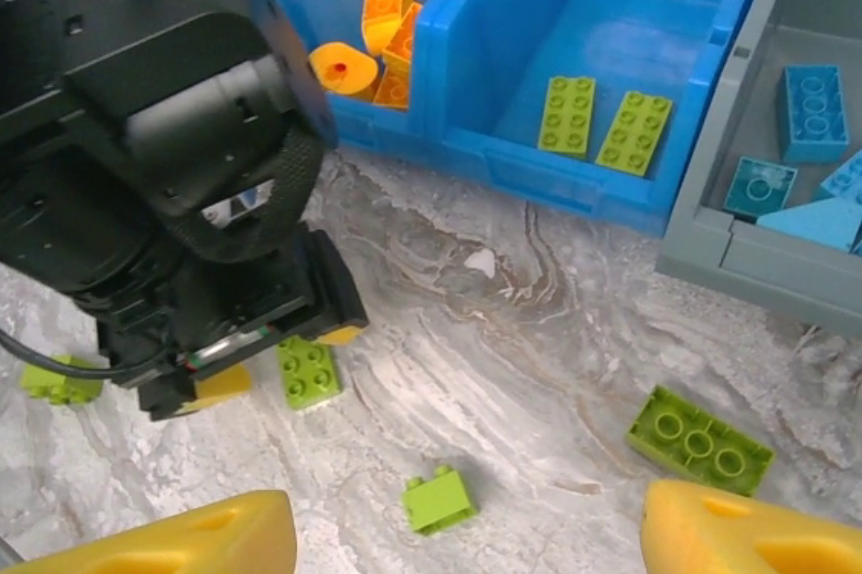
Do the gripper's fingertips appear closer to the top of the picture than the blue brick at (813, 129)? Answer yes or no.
No
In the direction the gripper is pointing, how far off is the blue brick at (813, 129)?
About 30.4cm
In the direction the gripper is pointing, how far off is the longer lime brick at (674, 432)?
About 17.3cm
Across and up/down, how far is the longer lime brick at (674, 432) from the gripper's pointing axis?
10.9cm to the right / 12.4cm down
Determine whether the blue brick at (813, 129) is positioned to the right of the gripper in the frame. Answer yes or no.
Yes
